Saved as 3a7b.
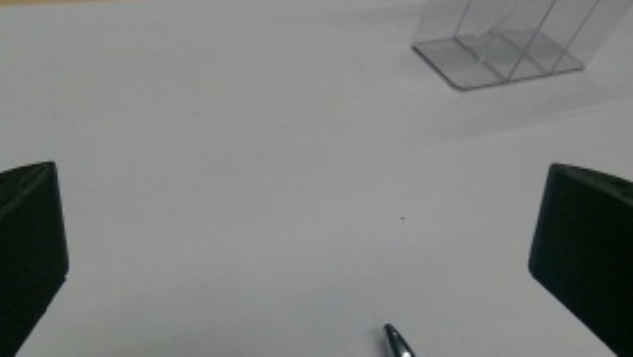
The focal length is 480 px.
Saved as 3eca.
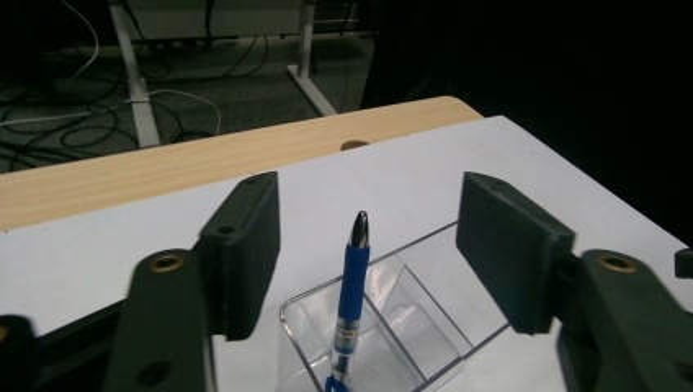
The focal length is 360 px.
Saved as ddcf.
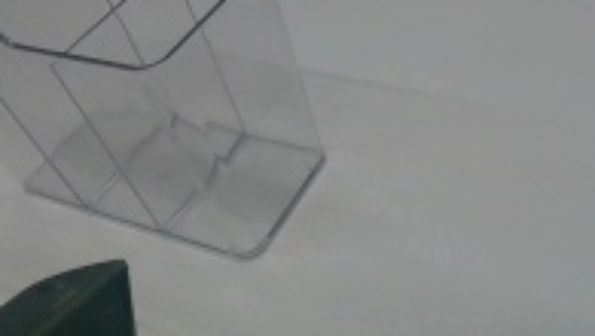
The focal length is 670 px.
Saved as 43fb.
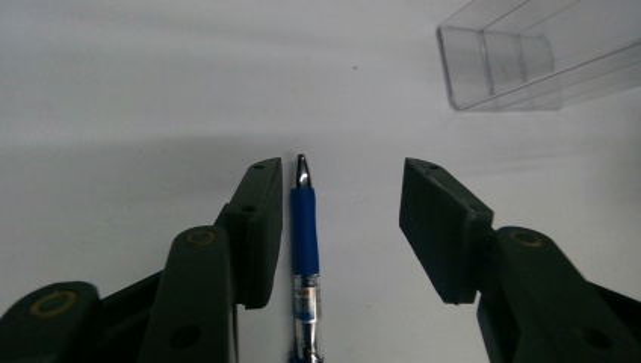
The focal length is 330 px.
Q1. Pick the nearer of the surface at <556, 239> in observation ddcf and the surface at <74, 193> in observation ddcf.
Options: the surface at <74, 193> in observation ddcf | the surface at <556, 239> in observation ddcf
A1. the surface at <556, 239> in observation ddcf

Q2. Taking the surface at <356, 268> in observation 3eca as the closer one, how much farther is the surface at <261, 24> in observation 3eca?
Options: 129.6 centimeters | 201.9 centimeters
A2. 129.6 centimeters

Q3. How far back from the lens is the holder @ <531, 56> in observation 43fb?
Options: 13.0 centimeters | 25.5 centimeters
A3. 25.5 centimeters

